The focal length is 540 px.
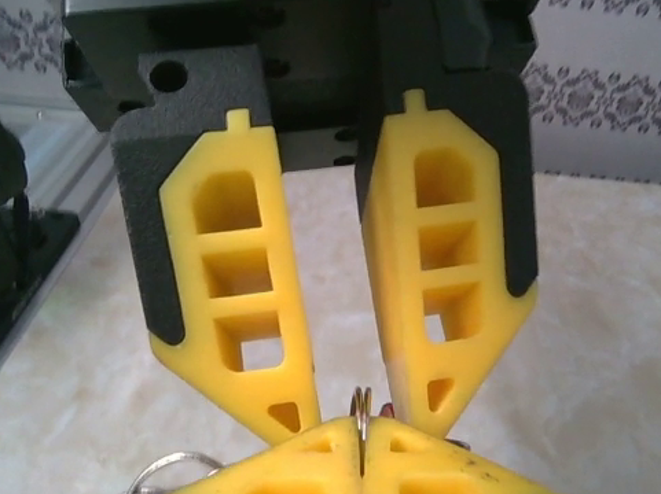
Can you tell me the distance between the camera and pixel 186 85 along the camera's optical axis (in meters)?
0.092

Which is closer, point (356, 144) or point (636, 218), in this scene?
point (356, 144)

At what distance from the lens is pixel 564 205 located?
56.4cm

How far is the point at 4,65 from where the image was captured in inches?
25.02

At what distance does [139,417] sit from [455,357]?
304 mm

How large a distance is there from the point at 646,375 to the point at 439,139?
391mm

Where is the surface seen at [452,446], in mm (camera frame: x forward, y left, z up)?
(78, -18, -29)

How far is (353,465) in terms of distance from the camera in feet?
0.240

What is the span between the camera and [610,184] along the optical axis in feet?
1.978

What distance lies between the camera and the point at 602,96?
0.613 metres

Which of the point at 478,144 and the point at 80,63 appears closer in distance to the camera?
the point at 478,144

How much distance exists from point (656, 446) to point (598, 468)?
0.163 feet

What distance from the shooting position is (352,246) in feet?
1.612

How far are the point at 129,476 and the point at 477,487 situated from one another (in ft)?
0.996

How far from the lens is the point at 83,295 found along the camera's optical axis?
1.394ft

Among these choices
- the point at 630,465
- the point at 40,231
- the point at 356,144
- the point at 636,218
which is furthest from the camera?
the point at 636,218

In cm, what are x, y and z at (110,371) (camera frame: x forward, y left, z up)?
(37.4, 14.8, -8.4)

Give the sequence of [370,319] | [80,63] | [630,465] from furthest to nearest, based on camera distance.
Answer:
[370,319], [630,465], [80,63]

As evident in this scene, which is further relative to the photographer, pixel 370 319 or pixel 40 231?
pixel 40 231

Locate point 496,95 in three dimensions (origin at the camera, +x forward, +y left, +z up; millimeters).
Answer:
(93, -29, 27)

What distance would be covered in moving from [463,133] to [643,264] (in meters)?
0.489

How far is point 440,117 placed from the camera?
92mm

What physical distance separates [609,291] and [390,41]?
447 millimetres
